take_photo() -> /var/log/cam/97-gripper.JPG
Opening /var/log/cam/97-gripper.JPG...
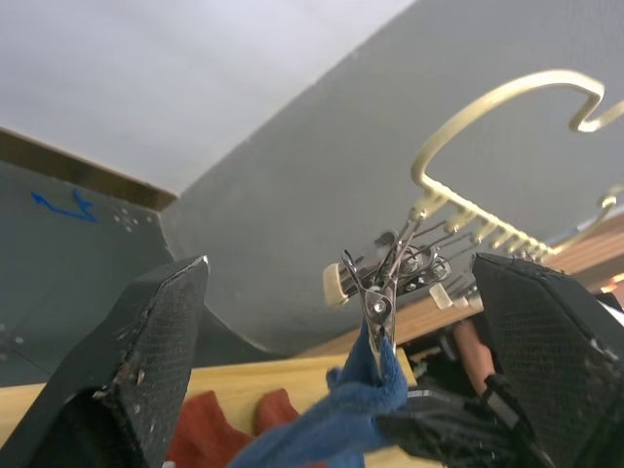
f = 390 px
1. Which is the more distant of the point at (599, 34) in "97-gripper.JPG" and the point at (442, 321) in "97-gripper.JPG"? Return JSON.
{"estimate": "point at (599, 34) in \"97-gripper.JPG\""}
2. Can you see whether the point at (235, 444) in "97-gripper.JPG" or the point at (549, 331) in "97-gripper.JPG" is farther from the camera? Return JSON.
{"estimate": "point at (235, 444) in \"97-gripper.JPG\""}
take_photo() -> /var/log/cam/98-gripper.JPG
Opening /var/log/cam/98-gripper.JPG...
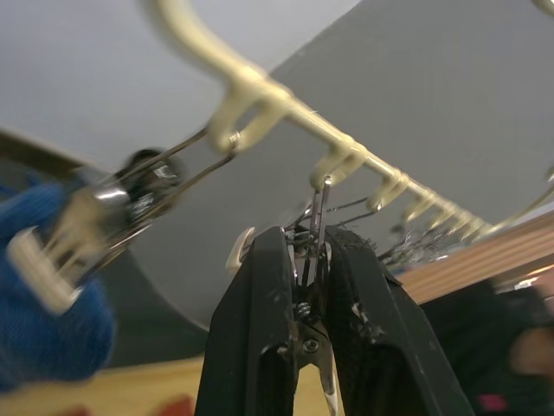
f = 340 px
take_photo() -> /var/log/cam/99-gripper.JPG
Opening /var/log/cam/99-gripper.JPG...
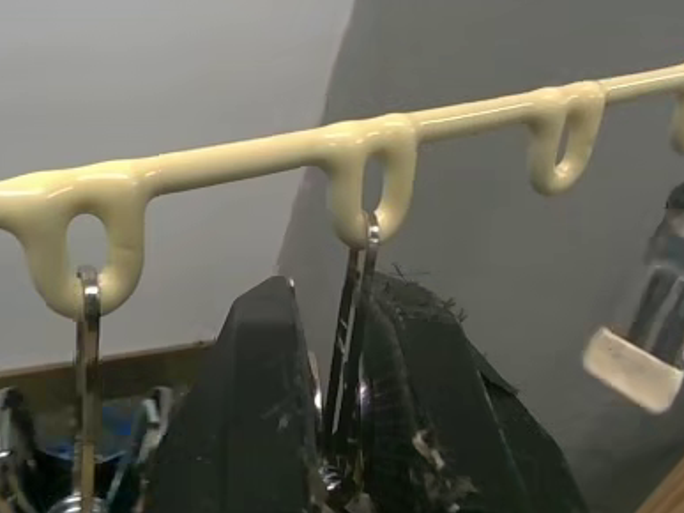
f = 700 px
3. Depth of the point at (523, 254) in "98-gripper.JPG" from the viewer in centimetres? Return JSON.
{"estimate_cm": 40.6}
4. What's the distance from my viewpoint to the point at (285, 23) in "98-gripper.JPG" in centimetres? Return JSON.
{"estimate_cm": 82.4}
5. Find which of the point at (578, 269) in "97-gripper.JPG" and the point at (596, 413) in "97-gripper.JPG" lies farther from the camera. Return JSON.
{"estimate": "point at (578, 269) in \"97-gripper.JPG\""}
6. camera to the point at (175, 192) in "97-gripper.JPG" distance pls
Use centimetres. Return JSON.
{"estimate_cm": 122.6}
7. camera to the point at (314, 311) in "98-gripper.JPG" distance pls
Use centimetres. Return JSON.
{"estimate_cm": 8.3}
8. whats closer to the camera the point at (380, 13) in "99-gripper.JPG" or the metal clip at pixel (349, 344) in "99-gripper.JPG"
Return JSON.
{"estimate": "metal clip at pixel (349, 344) in \"99-gripper.JPG\""}
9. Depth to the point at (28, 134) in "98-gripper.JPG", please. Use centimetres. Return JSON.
{"estimate_cm": 89.4}
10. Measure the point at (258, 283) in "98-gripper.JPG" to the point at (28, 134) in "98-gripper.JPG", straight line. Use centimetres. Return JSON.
{"estimate_cm": 106.1}
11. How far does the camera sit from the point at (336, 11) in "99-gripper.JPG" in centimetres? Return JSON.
{"estimate_cm": 89.5}
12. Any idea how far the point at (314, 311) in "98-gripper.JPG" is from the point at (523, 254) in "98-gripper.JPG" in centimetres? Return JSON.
{"estimate_cm": 44.0}
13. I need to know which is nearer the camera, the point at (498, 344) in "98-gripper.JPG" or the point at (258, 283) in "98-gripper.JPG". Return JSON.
{"estimate": "point at (258, 283) in \"98-gripper.JPG\""}
